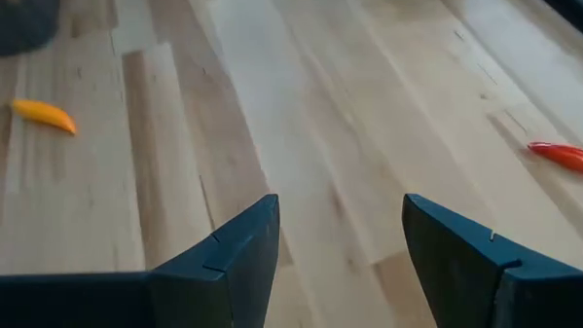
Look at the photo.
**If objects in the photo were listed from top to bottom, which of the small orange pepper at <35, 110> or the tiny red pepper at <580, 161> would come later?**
The tiny red pepper.

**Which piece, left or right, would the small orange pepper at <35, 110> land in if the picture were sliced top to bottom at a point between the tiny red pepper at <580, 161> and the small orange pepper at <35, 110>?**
Left.

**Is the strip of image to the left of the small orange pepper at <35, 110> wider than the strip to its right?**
No.

